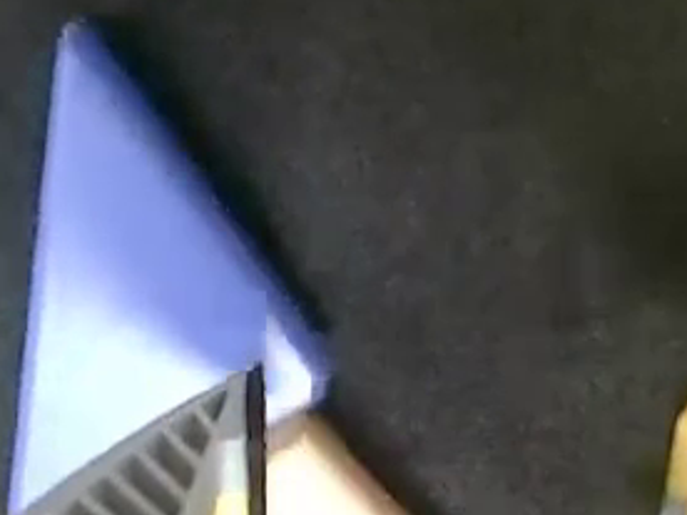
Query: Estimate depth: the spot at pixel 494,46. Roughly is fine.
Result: around 116 mm
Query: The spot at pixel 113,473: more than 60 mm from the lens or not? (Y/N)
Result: Y
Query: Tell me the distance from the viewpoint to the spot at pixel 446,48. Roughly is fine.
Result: around 116 mm
